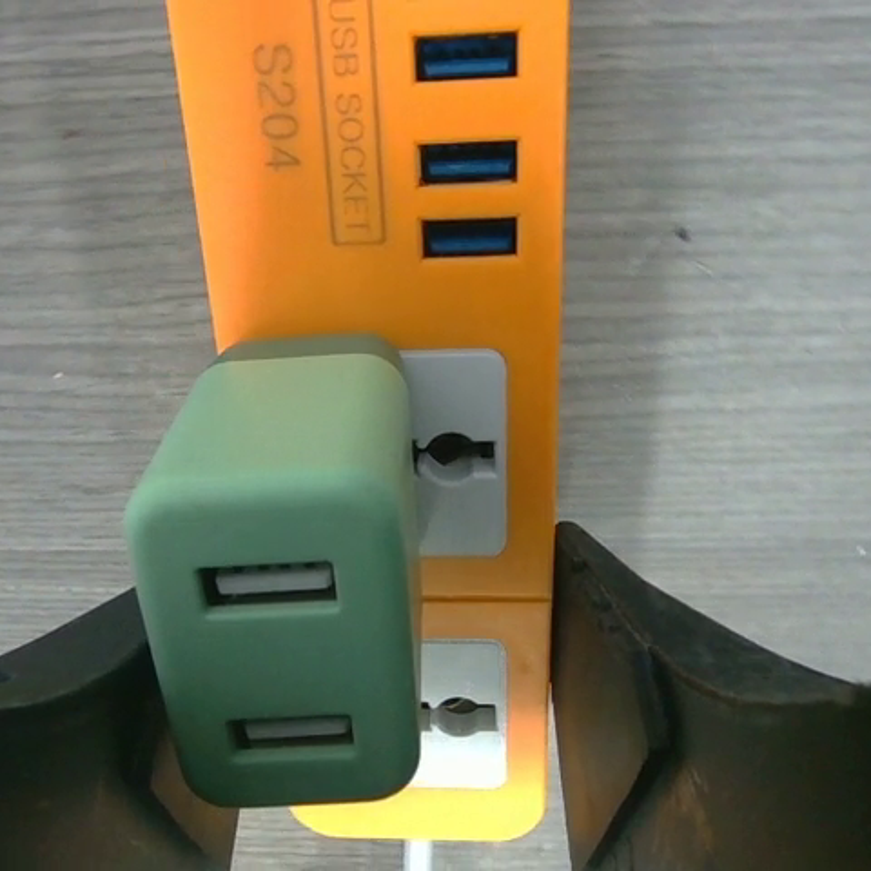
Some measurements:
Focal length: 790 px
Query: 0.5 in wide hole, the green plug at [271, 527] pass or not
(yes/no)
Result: No
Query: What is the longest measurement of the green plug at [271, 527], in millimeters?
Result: 53 mm
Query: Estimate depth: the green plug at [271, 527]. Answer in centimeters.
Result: 7.4 cm
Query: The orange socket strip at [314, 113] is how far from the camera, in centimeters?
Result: 9.0 cm
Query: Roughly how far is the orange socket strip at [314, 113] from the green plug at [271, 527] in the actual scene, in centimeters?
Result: 4.9 cm
